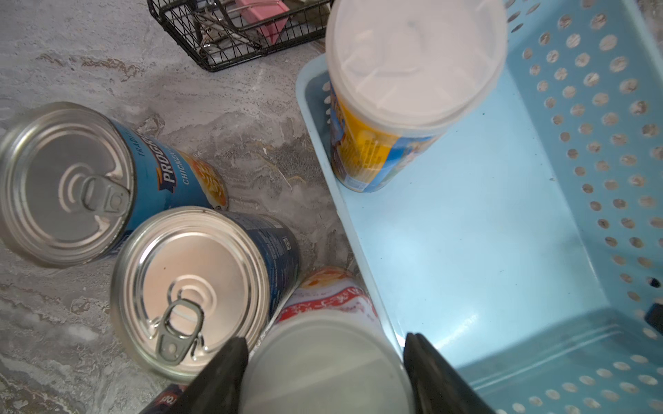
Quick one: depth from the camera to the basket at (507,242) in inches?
8.5 inches.
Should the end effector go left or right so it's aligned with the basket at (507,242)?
Right.
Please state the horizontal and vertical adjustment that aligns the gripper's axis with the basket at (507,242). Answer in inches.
Right 6.7 inches / down 1.3 inches.
